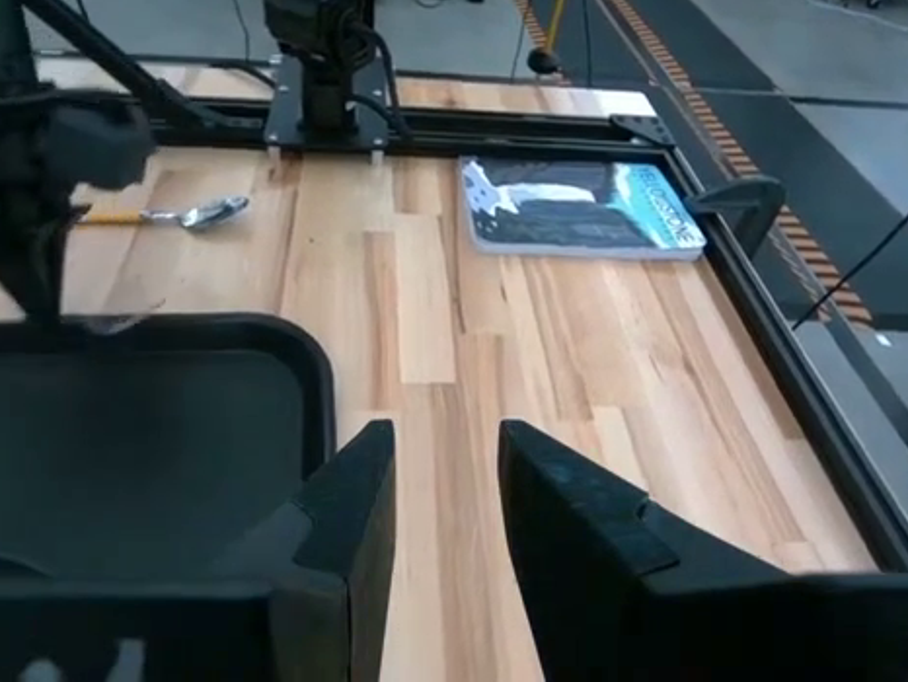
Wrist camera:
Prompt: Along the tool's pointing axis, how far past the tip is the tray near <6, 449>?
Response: Around 25 centimetres forward.

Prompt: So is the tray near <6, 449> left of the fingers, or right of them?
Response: My answer: left.

